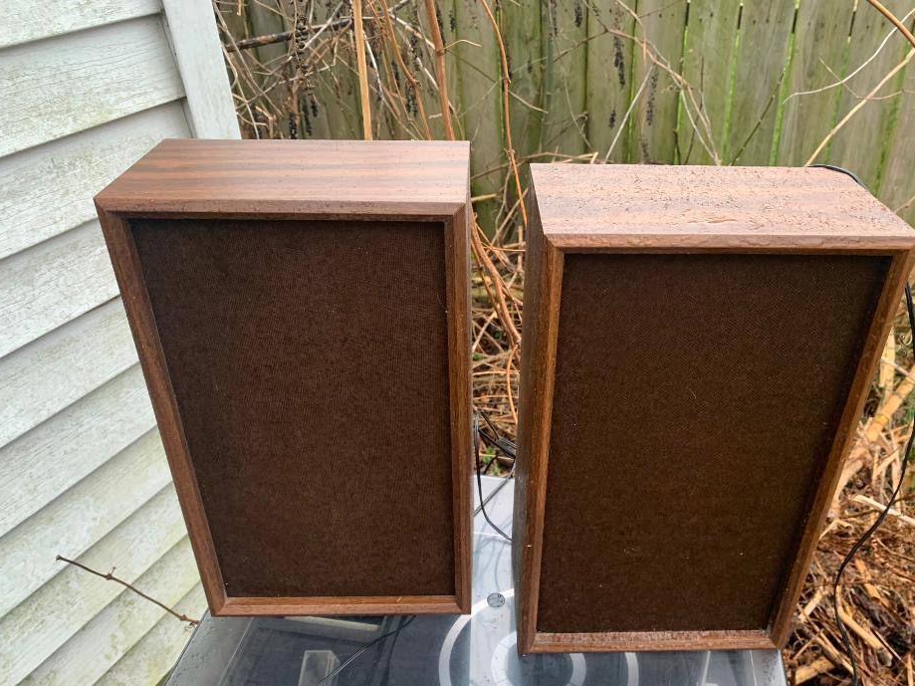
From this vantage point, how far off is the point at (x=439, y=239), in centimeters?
58.6 cm
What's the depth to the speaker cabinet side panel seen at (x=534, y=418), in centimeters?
62.6 cm
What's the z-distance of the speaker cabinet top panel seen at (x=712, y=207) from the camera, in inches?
23.7 in
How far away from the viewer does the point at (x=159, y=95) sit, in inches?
37.6 in
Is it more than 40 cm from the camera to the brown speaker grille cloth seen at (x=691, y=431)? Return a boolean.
true
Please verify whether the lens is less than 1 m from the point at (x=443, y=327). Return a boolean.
true
